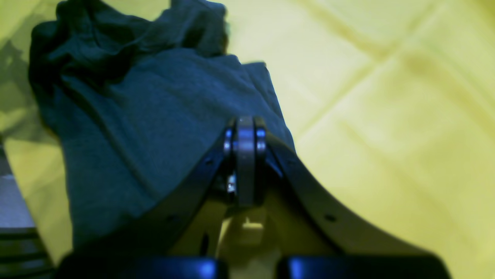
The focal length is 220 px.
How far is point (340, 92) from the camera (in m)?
0.239
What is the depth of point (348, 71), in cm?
24.5
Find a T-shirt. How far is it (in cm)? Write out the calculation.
Pixel: (141, 87)
Edge pixels: (53, 130), (240, 63)
Size in the image = √((240 − 53)² + (130 − 63)²) = 199 px
Real size ≈ 21.2 cm
Distance = focal length × real size / size in the image = 220 × 21.2 / 199 = 23.4 cm
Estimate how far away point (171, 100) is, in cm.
22.1
